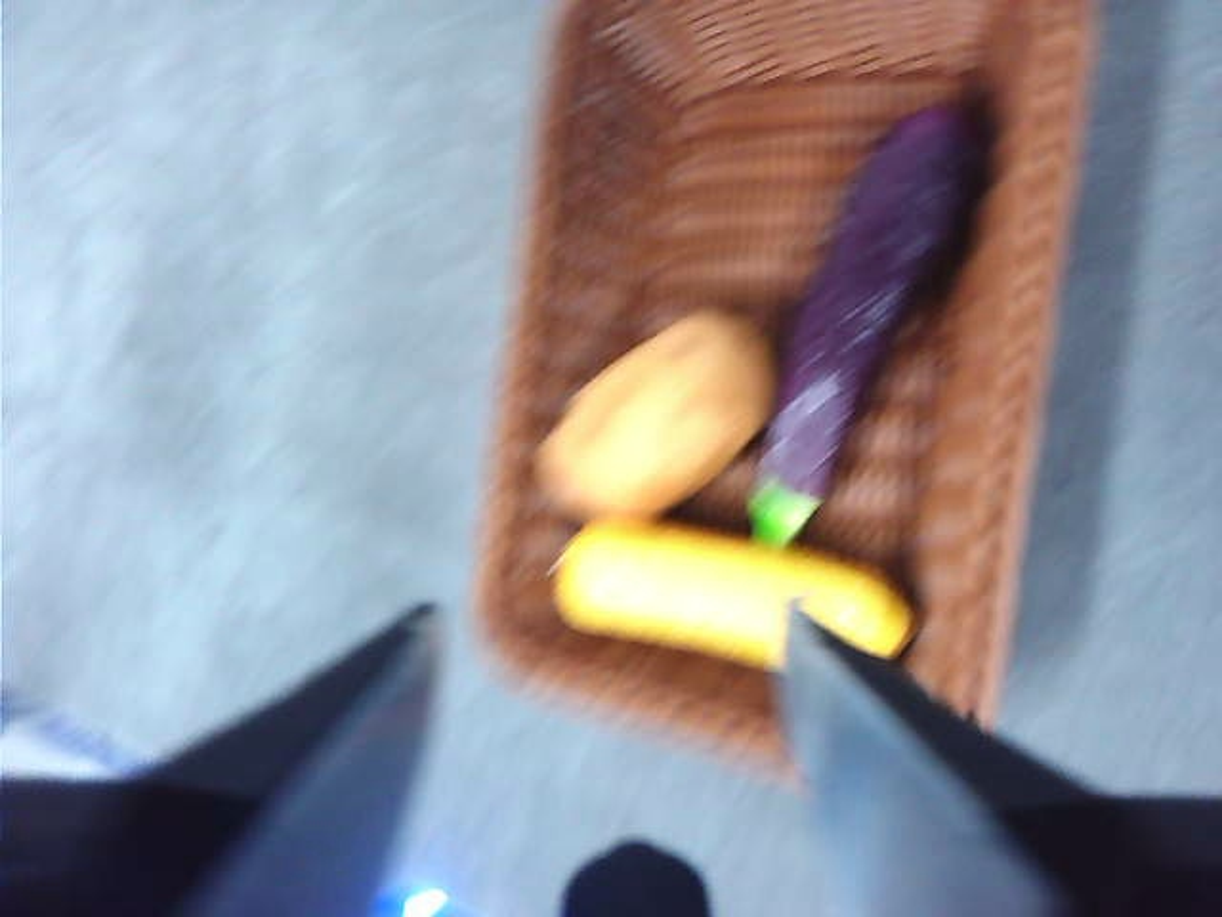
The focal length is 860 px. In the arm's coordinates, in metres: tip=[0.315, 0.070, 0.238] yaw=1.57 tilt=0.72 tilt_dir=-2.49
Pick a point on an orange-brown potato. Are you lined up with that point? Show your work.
Orange-brown potato: pixel (659, 413)
Where the gripper would land, going straight down: (877, 619)
Offset right in the picture ≈ -0.064 m
Offset up in the picture ≈ 0.071 m
Picture right, in the arm's axes = (cos(yaw), sin(yaw)) = (cos(1.57), sin(1.57)) = (0.001, 1.000)
Picture up, in the arm's axes = (-sin(yaw), cos(yaw)) = (-1.000, 0.001)
Move = offset right * picture right + offset up * picture up = -0.064 * (0.001, 1.000) + 0.071 * (-1.000, 0.001) = (-0.071, -0.064) m
Goal = tip + move = (0.315, 0.070) + (-0.071, -0.064) = (0.244, 0.006) m
Length of the move = sqrt((-0.071)^2 + (-0.064)^2) = 0.096 m
Lined up (within 0.02 m)? 0.096 >= 0.02, so no
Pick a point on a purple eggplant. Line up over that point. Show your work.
Purple eggplant: pixel (871, 306)
Where the gripper would land, going straight down: (877, 619)
Offset right in the picture ≈ 0.006 m
Offset up in the picture ≈ 0.107 m
Picture right, in the arm's axes = (cos(yaw), sin(yaw)) = (cos(1.57), sin(1.57)) = (0.001, 1.000)
Picture up, in the arm's axes = (-sin(yaw), cos(yaw)) = (-1.000, 0.001)
Move = offset right * picture right + offset up * picture up = 0.006 * (0.001, 1.000) + 0.107 * (-1.000, 0.001) = (-0.107, 0.006) m
Goal = tip + move = (0.315, 0.070) + (-0.107, 0.006) = (0.208, 0.076) m
Length of the move = sqrt((-0.107)^2 + 0.006^2) = 0.107 m
Already lined up (within 0.02 m)? 0.107 >= 0.02, so no
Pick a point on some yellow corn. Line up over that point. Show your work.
Yellow corn: pixel (726, 593)
Where the gripper would land, going straight down: (877, 619)
Offset right in the picture ≈ -0.050 m
Offset up in the picture ≈ 0.008 m
Picture right, in the arm's axes = (cos(yaw), sin(yaw)) = (cos(1.57), sin(1.57)) = (0.001, 1.000)
Picture up, in the arm's axes = (-sin(yaw), cos(yaw)) = (-1.000, 0.001)
Move = offset right * picture right + offset up * picture up = -0.050 * (0.001, 1.000) + 0.008 * (-1.000, 0.001) = (-0.008, -0.050) m
Goal = tip + move = (0.315, 0.070) + (-0.008, -0.050) = (0.307, 0.020) m
Length of the move = sqrt((-0.008)^2 + (-0.050)^2) = 0.051 m
Already lined up (within 0.02 m)? 0.051 >= 0.02, so no
